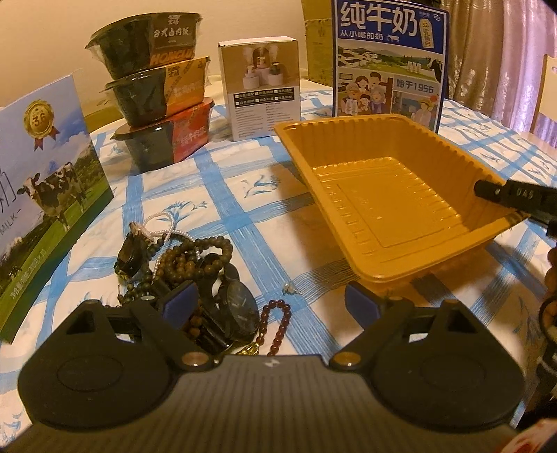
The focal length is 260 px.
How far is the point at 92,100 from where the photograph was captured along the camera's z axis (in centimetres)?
84.9

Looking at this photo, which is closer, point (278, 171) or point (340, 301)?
point (340, 301)

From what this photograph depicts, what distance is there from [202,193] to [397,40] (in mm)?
432

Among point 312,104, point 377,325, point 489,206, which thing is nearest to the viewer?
point 377,325

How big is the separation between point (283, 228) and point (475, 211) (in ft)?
0.72

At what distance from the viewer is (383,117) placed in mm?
331

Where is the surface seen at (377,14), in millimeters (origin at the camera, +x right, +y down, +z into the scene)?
(192, -370, 325)

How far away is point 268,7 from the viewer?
93.3 centimetres

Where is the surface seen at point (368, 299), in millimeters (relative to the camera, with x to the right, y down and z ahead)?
(43, 35, 105)

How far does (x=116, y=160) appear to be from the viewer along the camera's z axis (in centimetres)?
45.1

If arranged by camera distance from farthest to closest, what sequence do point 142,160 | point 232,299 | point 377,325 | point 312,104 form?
point 312,104 → point 142,160 → point 232,299 → point 377,325

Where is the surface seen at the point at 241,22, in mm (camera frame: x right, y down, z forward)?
(-136, -916, 942)

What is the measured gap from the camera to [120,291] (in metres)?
0.21

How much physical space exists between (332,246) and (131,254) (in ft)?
0.64

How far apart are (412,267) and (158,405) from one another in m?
0.14

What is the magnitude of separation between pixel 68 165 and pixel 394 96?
54.6cm

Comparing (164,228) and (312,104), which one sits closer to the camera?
(164,228)

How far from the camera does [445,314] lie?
7.0 cm

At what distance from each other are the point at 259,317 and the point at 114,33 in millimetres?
396

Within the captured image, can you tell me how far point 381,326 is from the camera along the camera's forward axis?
0.237 ft

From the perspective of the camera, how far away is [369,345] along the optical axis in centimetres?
6.4

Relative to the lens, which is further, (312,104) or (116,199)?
(312,104)

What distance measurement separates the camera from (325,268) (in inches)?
8.65
